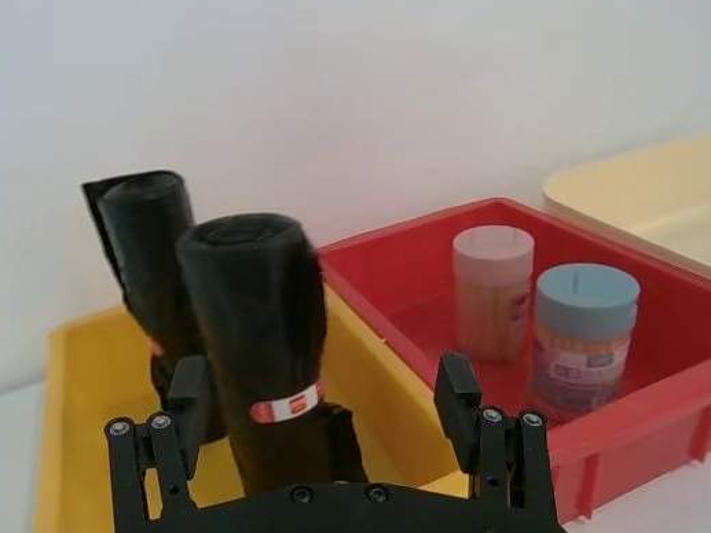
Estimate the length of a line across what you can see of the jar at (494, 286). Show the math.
Physical size ≈ 9.5 cm
Edge pixels: (494, 225), (494, 360)
Apparent size = 360 − 225 = 135 px
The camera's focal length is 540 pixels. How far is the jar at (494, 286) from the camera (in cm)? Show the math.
Depth = focal length × physical size ÷ apparent size = 540 × 9.5 ÷ 135 = 38.0 cm
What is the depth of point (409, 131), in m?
0.451
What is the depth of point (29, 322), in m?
0.412
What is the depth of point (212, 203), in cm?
41.2
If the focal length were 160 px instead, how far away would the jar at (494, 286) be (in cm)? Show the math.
Depth = focal length × physical size ÷ apparent size = 160 × 9.5 ÷ 135 = 11.3 cm
